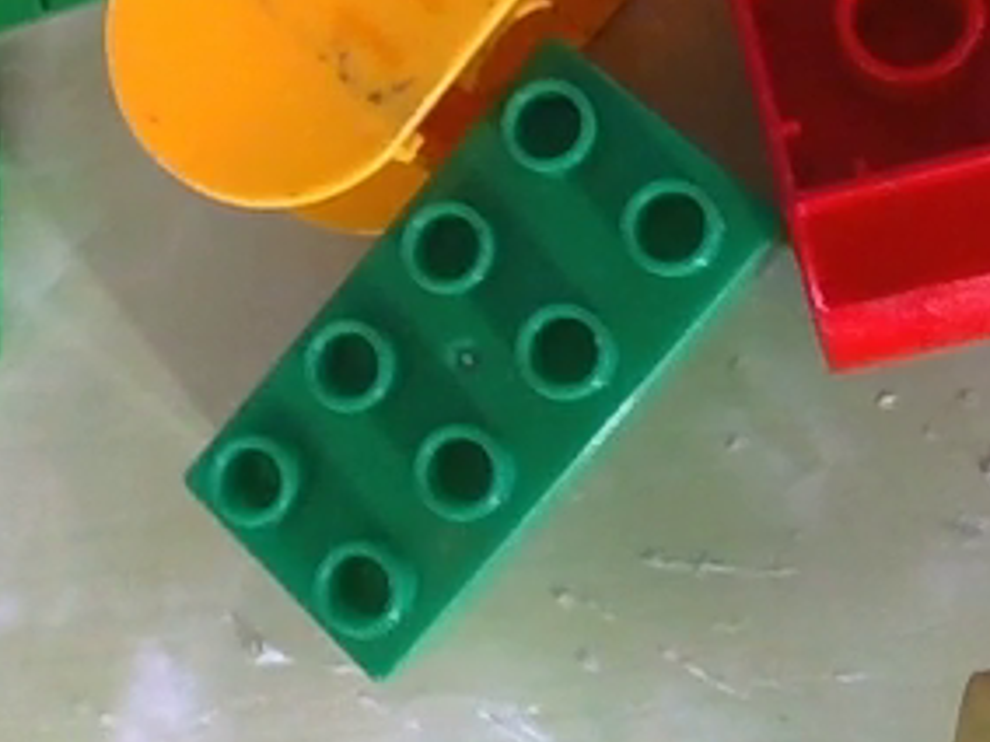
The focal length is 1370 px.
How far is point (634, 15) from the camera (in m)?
0.160
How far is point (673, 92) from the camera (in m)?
0.157
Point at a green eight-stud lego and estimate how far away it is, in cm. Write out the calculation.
Location: (481, 355)
Opposite edges: (274, 576), (679, 131)
Apparent span = √((679 - 274)² + (576 - 131)²) = 602 px
Physical span ≈ 6.3 cm
Distance = focal length · physical span / apparent span = 1370 · 6.3 / 602 = 14.3 cm
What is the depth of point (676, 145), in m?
0.137
